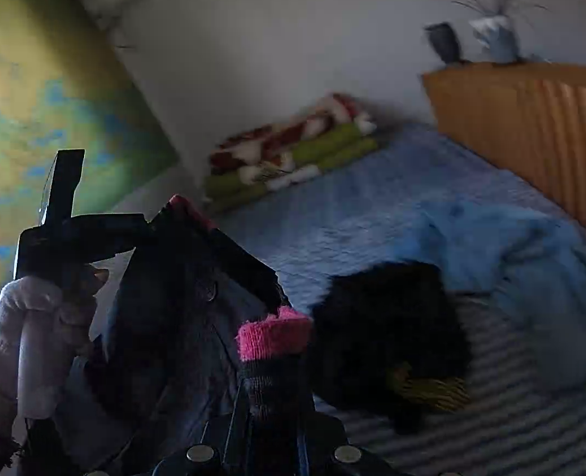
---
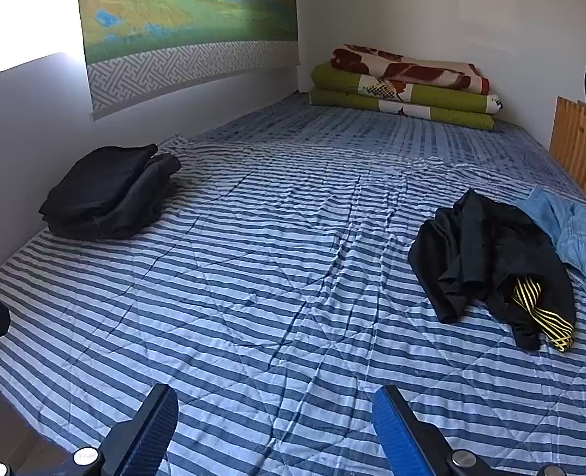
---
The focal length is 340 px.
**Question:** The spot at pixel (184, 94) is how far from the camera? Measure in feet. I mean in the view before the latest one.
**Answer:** 5.9 ft.

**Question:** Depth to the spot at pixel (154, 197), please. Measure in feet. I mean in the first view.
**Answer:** 5.3 ft.

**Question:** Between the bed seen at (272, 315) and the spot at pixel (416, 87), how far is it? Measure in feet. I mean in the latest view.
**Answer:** 4.6 ft.

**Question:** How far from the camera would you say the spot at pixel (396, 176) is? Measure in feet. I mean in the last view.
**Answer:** 2.6 ft.

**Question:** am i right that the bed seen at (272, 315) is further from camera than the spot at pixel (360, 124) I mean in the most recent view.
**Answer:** No.

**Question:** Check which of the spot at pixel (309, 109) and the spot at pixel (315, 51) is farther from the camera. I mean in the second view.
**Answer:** The spot at pixel (315, 51).

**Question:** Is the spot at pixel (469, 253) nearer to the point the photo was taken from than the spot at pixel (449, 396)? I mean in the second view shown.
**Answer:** No.

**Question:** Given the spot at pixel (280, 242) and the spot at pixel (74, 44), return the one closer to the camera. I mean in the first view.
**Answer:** The spot at pixel (280, 242).

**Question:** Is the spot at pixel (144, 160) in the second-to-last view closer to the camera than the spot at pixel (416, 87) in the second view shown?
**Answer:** No.

